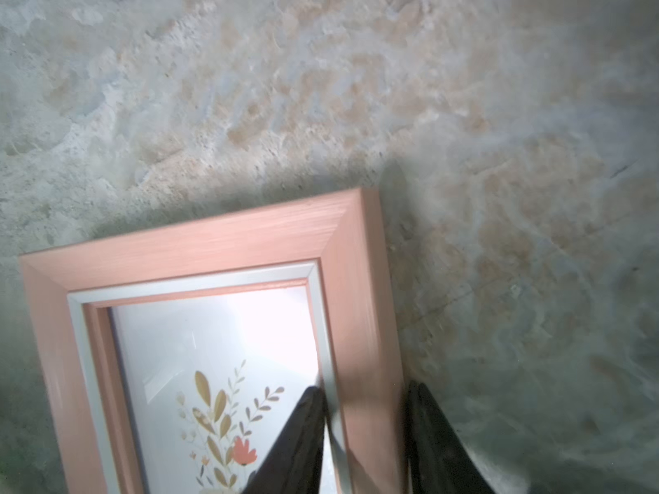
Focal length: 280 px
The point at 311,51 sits 0.088 m from the camera.
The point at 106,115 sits 0.126 m from the camera.
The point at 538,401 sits 0.079 m from the camera.
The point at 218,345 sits 0.108 m from the camera.
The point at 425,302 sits 0.086 m from the camera.
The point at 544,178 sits 0.071 m from the camera.
